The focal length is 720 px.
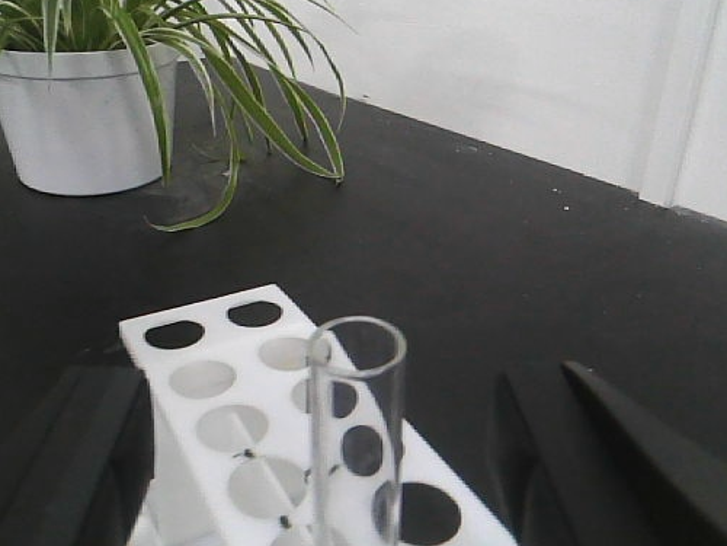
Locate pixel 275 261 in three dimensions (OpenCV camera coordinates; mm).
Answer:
(-66, -8, 535)

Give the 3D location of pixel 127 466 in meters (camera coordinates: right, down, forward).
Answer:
(-0.033, 0.027, 0.101)

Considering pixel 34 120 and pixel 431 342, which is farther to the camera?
pixel 34 120

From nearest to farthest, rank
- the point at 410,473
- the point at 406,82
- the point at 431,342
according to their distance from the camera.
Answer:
1. the point at 410,473
2. the point at 431,342
3. the point at 406,82

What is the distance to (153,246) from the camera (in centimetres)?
54.5

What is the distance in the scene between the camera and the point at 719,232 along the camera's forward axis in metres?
0.618

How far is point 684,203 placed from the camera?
65.9cm

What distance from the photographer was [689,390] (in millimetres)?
426

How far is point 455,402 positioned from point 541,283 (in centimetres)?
16.0

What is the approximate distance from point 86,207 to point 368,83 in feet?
1.469

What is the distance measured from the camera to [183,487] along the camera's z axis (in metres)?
0.217

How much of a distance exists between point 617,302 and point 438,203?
19.4 cm

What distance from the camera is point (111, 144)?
60.8cm

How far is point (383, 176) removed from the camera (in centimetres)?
70.0

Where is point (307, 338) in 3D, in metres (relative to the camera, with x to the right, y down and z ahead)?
(-0.022, 0.026, 0.285)

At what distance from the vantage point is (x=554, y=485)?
0.090m

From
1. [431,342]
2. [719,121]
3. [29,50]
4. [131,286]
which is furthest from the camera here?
[719,121]

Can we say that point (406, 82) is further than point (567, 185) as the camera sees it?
Yes

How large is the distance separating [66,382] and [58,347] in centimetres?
34.7

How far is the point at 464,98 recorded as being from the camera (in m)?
0.812

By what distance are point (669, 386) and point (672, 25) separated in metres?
0.345

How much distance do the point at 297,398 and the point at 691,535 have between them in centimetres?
18.2

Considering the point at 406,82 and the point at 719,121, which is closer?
the point at 719,121
